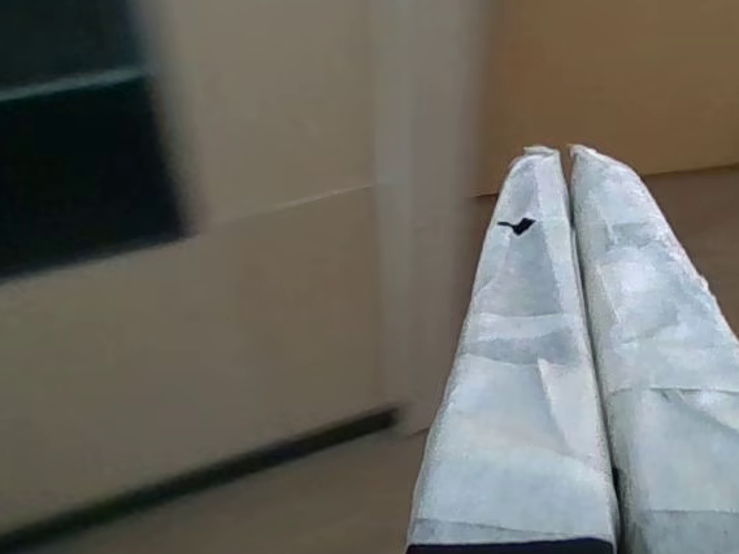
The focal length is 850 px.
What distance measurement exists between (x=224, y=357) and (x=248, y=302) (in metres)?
0.075

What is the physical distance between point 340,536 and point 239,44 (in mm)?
540

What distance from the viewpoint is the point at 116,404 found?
89.5 centimetres

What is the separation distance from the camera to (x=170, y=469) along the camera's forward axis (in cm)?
98.7

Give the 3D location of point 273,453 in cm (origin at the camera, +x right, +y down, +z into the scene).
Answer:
(-10.6, 20.1, 100.8)

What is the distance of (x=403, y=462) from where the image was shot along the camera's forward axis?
98.9 centimetres

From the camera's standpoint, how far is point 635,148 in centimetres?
123.3

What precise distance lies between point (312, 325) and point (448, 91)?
313 mm

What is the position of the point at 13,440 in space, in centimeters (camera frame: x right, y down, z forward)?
(-33.9, 15.6, 88.3)

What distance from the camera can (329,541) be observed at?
36.68 inches

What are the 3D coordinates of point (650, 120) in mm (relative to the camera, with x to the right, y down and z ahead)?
(415, -233, 1193)

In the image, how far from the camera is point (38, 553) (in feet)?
3.098

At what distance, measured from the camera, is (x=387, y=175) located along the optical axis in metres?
0.767

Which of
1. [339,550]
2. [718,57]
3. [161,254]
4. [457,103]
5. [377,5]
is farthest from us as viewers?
[718,57]

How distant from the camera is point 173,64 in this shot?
64.6 centimetres

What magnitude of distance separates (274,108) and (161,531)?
19.59 inches

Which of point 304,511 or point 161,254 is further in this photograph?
point 304,511

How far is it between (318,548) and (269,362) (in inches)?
8.00

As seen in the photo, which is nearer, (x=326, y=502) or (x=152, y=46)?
(x=152, y=46)

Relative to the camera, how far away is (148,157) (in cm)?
71.0

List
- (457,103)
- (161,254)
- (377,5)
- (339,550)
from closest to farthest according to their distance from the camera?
(377,5)
(457,103)
(161,254)
(339,550)

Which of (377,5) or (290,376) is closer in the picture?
(377,5)

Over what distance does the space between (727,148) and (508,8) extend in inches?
18.44
